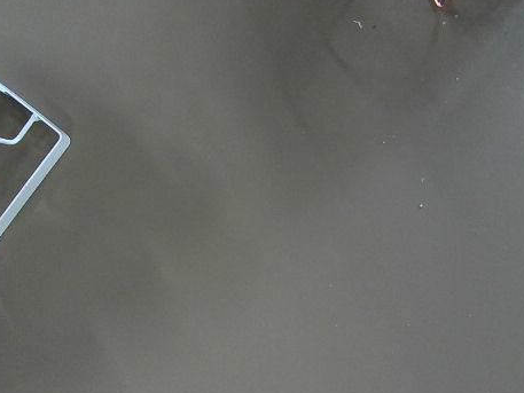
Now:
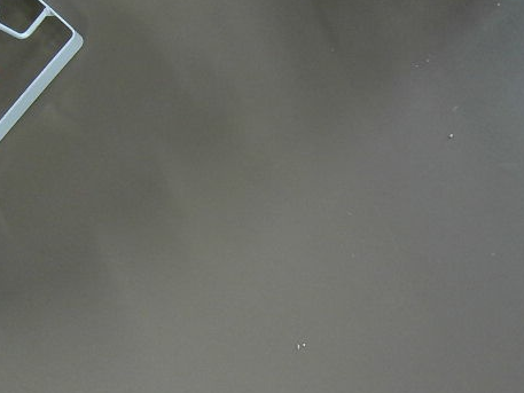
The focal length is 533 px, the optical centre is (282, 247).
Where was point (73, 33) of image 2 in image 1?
[60, 135]
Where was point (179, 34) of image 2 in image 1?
[158, 128]
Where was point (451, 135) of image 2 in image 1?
[421, 205]
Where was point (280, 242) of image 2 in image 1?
[266, 317]
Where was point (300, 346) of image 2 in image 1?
out of view
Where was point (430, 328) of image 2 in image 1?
[415, 390]
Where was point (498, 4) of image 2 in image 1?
[456, 78]
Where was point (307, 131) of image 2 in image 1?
[285, 210]
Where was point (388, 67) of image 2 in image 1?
[356, 145]
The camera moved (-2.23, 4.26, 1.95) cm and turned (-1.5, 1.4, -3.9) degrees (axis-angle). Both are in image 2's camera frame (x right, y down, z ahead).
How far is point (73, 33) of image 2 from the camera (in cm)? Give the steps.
In image 1: (60, 135)
Lens distortion: small
Corrected for the turn = (60, 135) rotated by (1.5, -1.4, 3.9) degrees = (52, 104)
Shift in y = 104 − 33 = 71 px
Pixels from centre = 104 − 247 = -143 px
Depth = (focal length × move down − pixels from centre × move ahead) / shift = (533 × 4.26 − (-143) × 1.95) / 71 = (2270.58 − (-278.85)) / 71 = 2549.43 / 71 = 35.9 cm
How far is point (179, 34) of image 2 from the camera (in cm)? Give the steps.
In image 1: (158, 128)
Lens distortion: small
Corrected for the turn = (158, 128) rotated by (1.5, -1.4, 3.9) degrees = (152, 104)
Shift in y = 104 − 34 = 70 px
Pixels from centre = 104 − 247 = -143 px
Depth = (focal length × move down − pixels from centre × move ahead) / shift = (533 × 4.26 − (-143) × 1.95) / 70 = (2270.58 − (-278.85)) / 70 = 2549.43 / 70 = 36.4 cm
